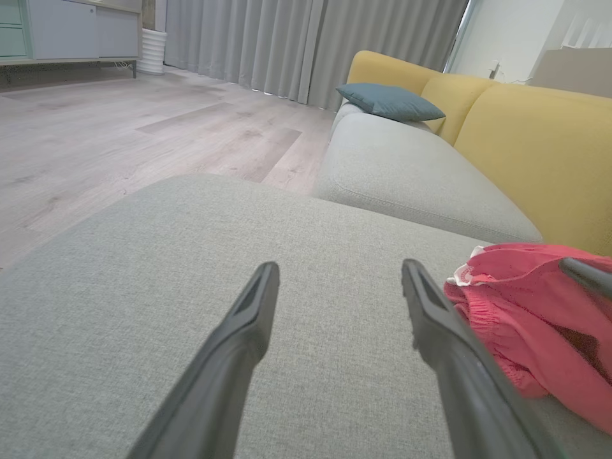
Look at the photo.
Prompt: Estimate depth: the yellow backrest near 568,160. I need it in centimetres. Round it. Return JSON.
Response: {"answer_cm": 73}

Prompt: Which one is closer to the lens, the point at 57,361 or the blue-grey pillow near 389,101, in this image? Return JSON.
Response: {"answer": "point at 57,361"}

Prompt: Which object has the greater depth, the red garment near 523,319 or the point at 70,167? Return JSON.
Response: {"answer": "point at 70,167"}

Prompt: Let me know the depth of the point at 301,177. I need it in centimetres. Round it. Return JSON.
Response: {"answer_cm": 161}

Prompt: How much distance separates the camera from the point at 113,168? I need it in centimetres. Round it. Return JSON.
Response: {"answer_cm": 126}

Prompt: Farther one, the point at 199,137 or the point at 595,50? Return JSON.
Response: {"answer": "point at 199,137"}

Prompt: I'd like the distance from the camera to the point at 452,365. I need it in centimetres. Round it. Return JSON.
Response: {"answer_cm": 6}

